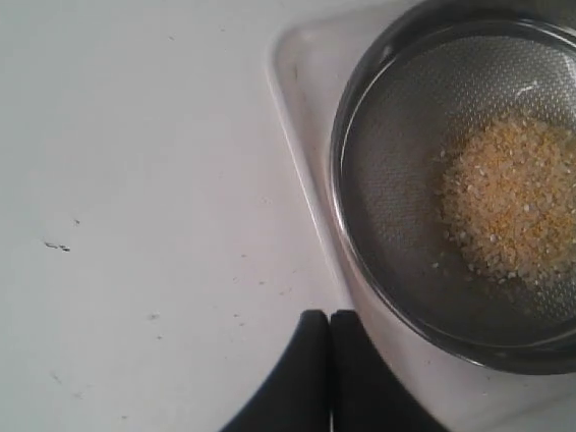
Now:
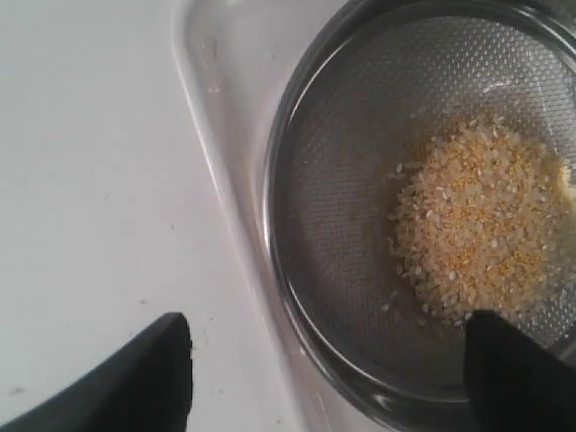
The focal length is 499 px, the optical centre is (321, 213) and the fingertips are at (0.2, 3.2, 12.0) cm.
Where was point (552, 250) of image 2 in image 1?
out of view
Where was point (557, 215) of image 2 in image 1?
out of view
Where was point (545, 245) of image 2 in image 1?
[574, 209]
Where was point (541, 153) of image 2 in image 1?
[568, 137]
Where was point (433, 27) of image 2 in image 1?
[464, 44]
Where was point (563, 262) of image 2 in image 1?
out of view
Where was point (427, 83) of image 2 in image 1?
[463, 87]
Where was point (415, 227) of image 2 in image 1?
[458, 199]
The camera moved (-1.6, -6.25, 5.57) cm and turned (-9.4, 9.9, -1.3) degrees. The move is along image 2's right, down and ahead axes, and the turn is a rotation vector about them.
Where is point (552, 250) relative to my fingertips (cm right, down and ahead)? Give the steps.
In image 1: out of view, so can't triangulate
Estimated depth ≈ 25.0 cm
Right of the camera ≈ 11.4 cm
Down from the camera ≈ 1.8 cm
Offset = (right, down, depth) - fingertips = (11.4, 1.8, 25.0) - (0.2, 3.2, 12.0) = (11.2, -1.4, 13.0) cm
Would the fingertips close on that exact spot? no
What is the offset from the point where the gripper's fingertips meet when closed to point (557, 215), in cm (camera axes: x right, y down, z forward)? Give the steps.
In image 1: out of view, so can't triangulate
Estimated depth ≈ 25.1 cm
Right of the camera ≈ 11.7 cm
Down from the camera ≈ 0.1 cm
Offset = (right, down, depth) - fingertips = (11.7, 0.1, 25.1) - (0.2, 3.2, 12.0) = (11.5, -3.1, 13.1) cm
Would the fingertips close on that exact spot? no
